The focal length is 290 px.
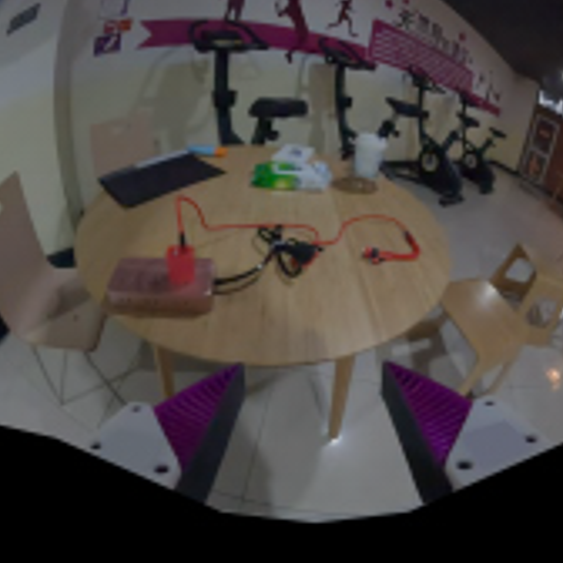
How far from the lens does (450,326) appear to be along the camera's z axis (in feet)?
4.759

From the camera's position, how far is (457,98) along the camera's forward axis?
3165 millimetres

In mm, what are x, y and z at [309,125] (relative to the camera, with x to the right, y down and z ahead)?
(239, -1455, 2467)

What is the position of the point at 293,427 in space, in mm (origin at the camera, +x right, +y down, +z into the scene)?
(31, 560, 1025)

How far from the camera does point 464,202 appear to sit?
2.995m

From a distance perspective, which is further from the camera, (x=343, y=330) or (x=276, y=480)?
(x=276, y=480)

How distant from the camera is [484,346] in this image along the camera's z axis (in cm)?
77.5

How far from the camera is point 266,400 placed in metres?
1.109

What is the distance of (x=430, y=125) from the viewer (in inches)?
127.84

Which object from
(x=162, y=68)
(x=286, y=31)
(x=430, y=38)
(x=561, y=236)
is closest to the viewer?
(x=162, y=68)

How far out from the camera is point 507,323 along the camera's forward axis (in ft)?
2.825

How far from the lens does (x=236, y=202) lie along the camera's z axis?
2.136 ft

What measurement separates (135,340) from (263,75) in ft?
6.883

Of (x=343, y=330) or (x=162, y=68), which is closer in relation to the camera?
(x=343, y=330)

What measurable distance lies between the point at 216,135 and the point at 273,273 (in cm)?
207.7

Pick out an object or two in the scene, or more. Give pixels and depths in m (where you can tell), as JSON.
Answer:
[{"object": "table leg", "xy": [340, 393], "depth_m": 0.810}, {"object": "red cable", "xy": [350, 222]}, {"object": "round wooden table", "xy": [360, 303], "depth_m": 0.435}]

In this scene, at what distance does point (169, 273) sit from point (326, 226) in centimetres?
34.9

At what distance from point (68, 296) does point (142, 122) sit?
1016mm
